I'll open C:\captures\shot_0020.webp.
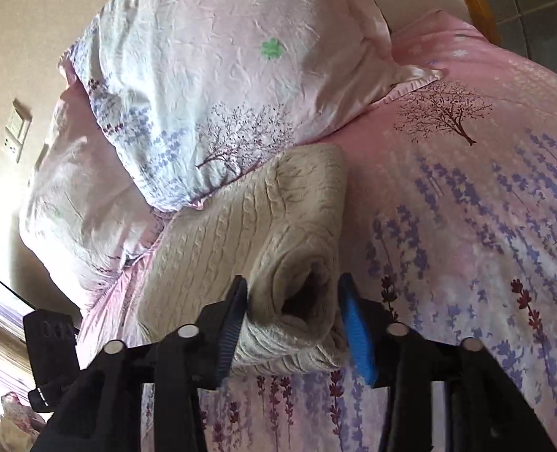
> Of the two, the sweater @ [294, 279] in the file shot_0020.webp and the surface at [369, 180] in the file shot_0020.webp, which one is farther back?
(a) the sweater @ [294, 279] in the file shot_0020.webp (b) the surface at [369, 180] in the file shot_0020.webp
(b) the surface at [369, 180] in the file shot_0020.webp
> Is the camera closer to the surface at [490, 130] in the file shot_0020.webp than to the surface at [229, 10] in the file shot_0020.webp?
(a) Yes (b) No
(a) Yes
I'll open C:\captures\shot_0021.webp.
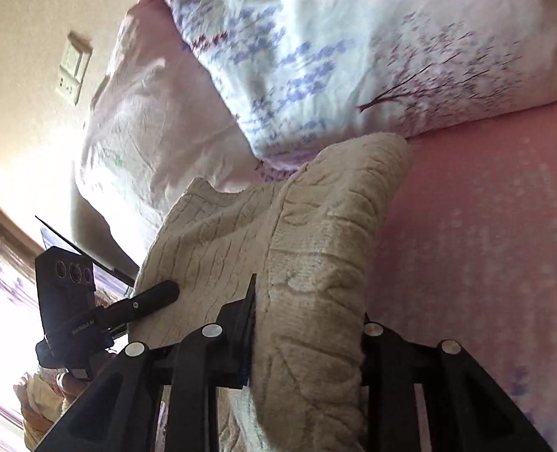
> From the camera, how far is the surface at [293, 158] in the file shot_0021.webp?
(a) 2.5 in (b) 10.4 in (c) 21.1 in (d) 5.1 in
(b) 10.4 in
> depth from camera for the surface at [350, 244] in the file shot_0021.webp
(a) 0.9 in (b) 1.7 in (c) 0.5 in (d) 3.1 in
(d) 3.1 in
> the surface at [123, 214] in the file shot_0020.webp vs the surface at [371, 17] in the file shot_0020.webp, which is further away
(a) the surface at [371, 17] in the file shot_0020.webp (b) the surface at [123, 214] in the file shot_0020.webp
(b) the surface at [123, 214] in the file shot_0020.webp
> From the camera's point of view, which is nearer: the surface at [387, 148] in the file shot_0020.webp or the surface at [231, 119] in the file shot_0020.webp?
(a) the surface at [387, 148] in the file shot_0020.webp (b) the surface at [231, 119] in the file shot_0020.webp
(a) the surface at [387, 148] in the file shot_0020.webp
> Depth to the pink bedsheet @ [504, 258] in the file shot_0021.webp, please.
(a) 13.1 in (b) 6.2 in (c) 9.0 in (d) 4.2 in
(d) 4.2 in
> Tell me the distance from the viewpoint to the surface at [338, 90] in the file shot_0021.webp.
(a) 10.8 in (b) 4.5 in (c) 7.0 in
(c) 7.0 in
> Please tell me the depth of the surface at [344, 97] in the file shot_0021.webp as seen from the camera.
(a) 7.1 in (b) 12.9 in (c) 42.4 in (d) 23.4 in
(a) 7.1 in
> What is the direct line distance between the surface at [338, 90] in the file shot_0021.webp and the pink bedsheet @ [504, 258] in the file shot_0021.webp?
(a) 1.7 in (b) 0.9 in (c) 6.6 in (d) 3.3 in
(c) 6.6 in
